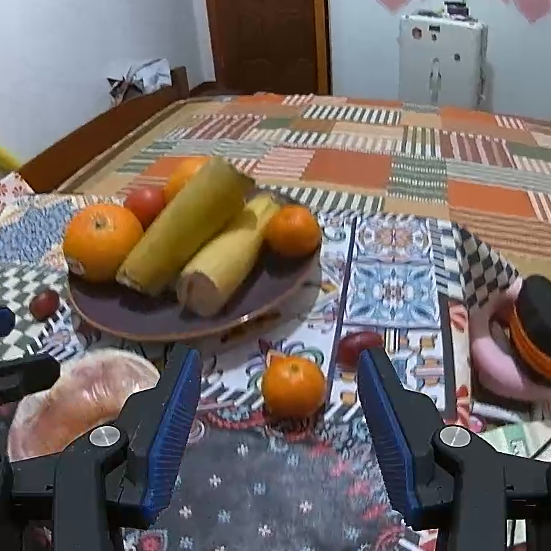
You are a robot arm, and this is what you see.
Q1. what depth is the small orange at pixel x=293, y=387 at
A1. About 0.199 metres

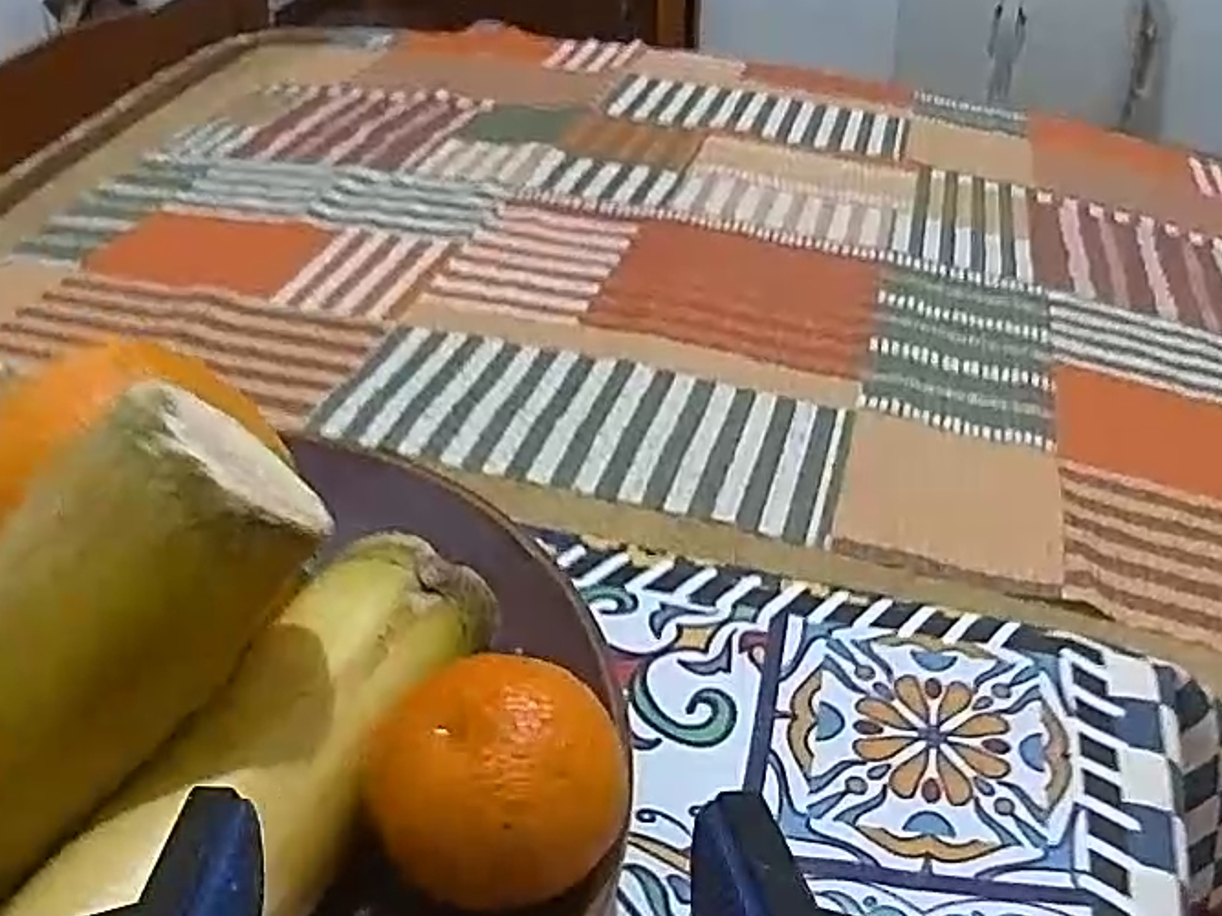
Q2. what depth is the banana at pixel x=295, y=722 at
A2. About 0.164 metres

